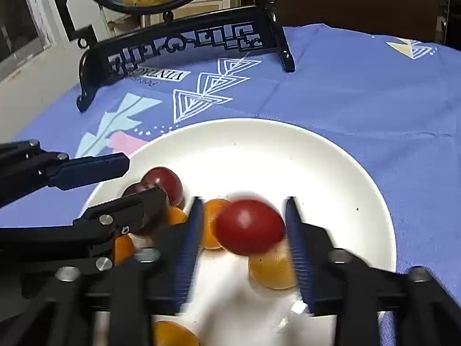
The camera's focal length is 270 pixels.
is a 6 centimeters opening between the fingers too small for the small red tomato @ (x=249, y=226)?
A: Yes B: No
B
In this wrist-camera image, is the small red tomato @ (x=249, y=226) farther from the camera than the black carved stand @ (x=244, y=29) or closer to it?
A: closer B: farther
A
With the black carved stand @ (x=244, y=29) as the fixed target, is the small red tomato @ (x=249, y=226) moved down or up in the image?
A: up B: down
A
